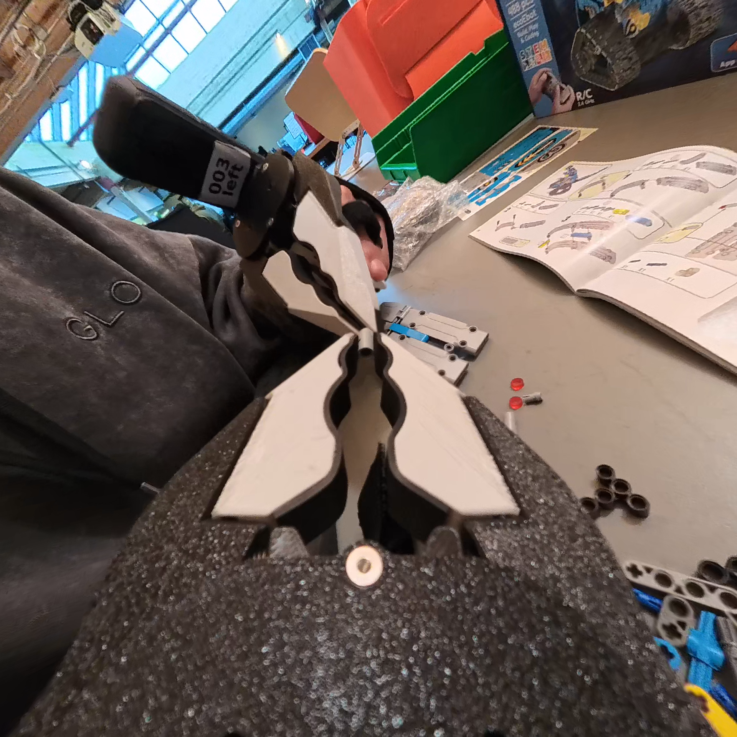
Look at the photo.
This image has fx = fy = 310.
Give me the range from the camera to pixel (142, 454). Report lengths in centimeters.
Around 24 centimeters
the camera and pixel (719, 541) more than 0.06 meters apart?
Yep
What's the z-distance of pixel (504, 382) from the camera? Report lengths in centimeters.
Around 21 centimeters
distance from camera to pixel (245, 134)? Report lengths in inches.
Around 190 inches
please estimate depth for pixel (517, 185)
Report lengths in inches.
Around 15 inches
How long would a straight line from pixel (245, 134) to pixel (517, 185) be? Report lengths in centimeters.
Around 599 centimeters
